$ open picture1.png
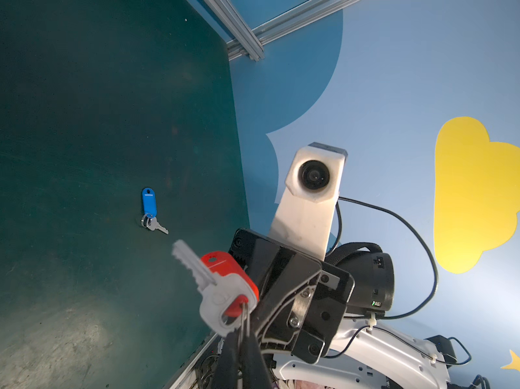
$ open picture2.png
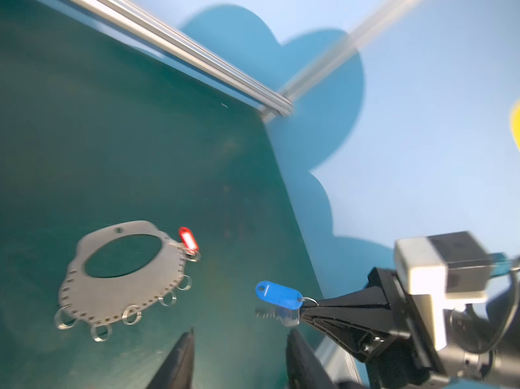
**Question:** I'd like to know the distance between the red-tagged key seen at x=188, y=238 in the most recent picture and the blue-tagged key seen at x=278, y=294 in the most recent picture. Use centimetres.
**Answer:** approx 21.8 cm

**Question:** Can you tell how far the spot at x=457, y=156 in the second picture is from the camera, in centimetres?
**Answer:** Looks like 56.4 cm.

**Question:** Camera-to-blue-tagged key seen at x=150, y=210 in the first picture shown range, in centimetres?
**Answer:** I'd estimate 34.6 cm.

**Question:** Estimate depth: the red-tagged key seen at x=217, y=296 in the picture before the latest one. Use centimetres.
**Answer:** 10.3 cm.

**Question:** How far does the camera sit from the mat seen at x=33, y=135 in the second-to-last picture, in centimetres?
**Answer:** Somewhere near 22.2 cm.

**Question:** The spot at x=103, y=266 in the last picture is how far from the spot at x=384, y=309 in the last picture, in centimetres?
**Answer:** Approximately 32.5 cm.

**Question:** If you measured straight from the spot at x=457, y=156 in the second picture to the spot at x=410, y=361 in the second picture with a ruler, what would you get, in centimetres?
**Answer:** Best guess: 54.4 cm.

